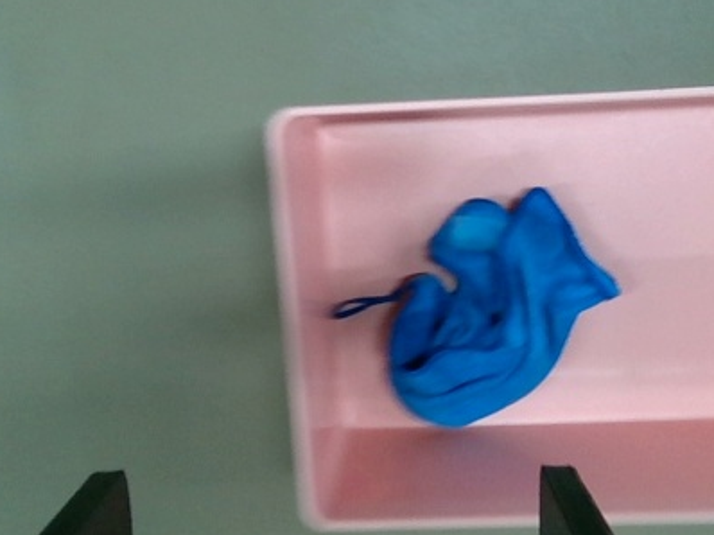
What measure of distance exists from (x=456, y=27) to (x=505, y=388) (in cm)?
23.4

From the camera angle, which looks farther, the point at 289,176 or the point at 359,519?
the point at 359,519

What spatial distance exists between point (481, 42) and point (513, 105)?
9.4 centimetres

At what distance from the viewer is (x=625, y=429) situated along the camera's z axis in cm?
47.2

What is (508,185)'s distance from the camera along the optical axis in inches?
17.45

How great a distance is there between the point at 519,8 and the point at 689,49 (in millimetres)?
108

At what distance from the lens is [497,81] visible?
0.427 m

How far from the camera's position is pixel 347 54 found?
1.412 feet

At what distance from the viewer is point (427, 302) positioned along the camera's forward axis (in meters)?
0.453

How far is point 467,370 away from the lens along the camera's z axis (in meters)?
0.451

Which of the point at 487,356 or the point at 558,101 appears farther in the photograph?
the point at 487,356

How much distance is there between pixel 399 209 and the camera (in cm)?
45.4

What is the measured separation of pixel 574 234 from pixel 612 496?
0.522ft

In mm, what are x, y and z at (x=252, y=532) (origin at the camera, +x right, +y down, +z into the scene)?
(-78, 197, 531)

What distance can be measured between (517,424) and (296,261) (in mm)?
211

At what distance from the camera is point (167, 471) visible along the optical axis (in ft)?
1.715

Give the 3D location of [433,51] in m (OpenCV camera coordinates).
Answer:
(0.048, -0.135, 0.425)

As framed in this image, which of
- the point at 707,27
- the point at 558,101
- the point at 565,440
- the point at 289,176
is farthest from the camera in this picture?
the point at 565,440

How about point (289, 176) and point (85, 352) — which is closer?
point (289, 176)

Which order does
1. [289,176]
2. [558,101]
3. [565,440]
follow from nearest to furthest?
[558,101] → [289,176] → [565,440]

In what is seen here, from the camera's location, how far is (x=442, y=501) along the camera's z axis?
0.422 metres

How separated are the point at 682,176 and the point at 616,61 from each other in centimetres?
8.5

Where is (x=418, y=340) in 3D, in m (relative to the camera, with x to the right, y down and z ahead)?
(0.041, 0.047, 0.456)
